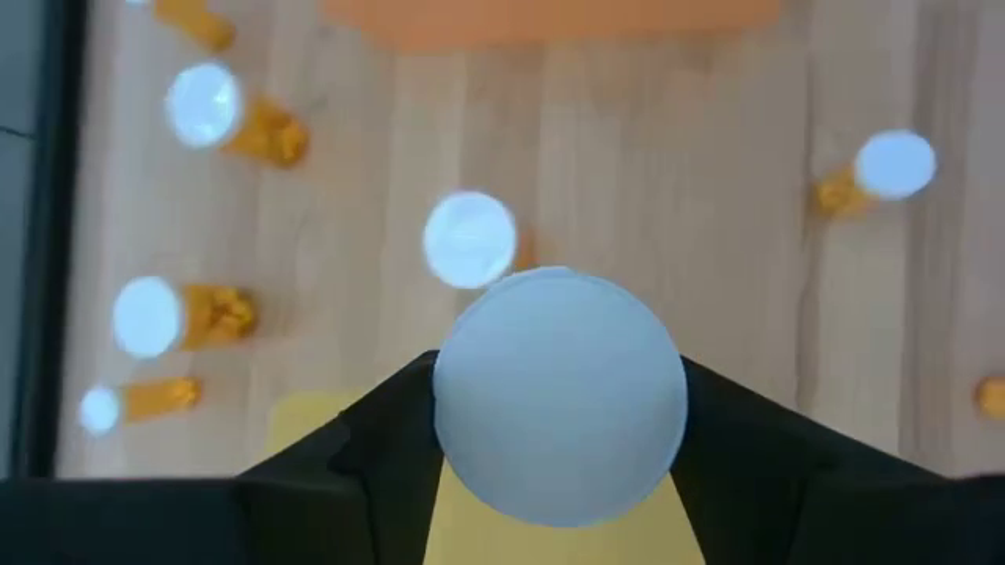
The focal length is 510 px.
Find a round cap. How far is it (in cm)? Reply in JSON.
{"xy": [148, 311], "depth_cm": 27.3}
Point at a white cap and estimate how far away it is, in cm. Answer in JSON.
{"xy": [559, 383], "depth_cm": 9.0}
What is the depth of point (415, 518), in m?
0.080
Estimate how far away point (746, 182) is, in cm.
26.7
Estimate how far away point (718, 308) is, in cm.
26.9
